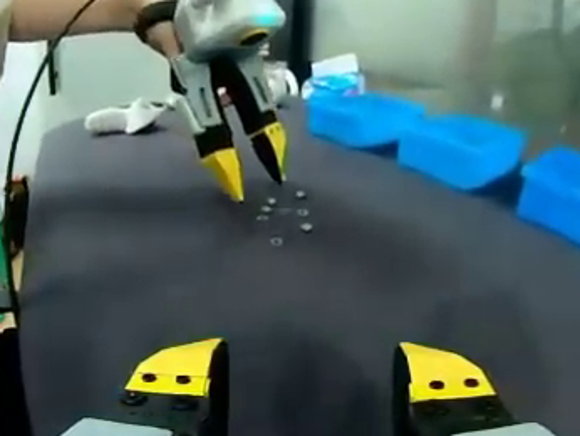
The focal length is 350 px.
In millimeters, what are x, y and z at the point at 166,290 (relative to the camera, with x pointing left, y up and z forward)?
(79, -48, 215)

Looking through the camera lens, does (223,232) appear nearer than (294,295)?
No

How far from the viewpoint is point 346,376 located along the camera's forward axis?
0.532 ft

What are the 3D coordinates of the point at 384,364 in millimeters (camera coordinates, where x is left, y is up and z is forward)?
(-47, -76, 168)

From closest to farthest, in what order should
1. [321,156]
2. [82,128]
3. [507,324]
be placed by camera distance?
[507,324] < [321,156] < [82,128]

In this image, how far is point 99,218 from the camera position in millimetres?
292

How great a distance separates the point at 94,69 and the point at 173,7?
1.601 metres

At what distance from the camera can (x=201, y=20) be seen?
0.233 meters

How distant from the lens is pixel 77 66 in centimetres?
142.2

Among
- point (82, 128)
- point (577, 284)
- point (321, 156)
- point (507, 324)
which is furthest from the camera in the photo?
point (82, 128)

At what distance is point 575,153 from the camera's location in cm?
33.9

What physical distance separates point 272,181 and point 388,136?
0.714ft

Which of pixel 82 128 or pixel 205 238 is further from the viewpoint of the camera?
pixel 82 128

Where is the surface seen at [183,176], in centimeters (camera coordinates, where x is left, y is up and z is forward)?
(11.8, 4.4, 37.9)

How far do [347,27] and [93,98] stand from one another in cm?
138.3

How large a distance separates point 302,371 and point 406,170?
0.315m

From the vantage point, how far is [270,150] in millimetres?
326

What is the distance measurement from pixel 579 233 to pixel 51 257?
1.494 ft

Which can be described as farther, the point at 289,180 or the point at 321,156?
the point at 321,156

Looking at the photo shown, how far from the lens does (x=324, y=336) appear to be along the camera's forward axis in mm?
187

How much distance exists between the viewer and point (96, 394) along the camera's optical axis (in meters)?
0.140

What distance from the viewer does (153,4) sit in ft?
0.850

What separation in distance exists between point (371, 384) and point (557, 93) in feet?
1.863
